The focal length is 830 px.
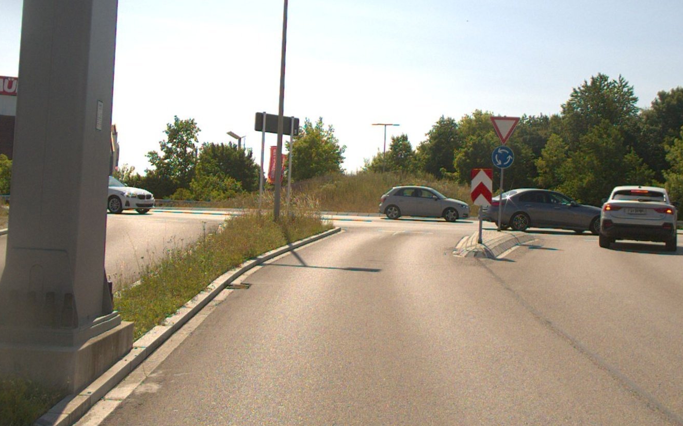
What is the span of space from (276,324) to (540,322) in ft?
9.32

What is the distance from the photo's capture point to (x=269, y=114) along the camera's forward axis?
2337 cm

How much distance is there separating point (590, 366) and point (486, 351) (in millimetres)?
952

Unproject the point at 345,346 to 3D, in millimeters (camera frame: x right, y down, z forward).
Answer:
(35, 1137, 7488)

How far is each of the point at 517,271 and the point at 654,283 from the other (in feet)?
7.24

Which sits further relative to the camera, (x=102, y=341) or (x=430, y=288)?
(x=430, y=288)

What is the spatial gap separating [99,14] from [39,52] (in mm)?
506

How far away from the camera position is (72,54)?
581cm

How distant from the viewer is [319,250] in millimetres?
17264

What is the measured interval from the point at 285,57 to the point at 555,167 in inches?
2392

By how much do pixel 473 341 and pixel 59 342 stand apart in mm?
3956

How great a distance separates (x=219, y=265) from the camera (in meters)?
12.2

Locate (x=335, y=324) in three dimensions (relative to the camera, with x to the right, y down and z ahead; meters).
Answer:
(-0.06, 1.08, 8.55)

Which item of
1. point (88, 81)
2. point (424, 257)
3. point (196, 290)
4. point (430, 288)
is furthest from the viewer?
point (424, 257)

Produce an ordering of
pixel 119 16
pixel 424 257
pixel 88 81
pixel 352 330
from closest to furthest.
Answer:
pixel 88 81
pixel 119 16
pixel 352 330
pixel 424 257

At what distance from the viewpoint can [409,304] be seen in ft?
33.0

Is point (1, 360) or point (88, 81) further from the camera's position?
point (88, 81)

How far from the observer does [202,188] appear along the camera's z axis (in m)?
76.3

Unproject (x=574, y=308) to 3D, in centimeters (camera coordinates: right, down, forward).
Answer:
(279, 109, 1014)

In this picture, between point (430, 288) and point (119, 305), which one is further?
point (430, 288)

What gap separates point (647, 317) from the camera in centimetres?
959

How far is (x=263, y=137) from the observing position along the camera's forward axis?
23058mm

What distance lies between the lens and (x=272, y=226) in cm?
1917
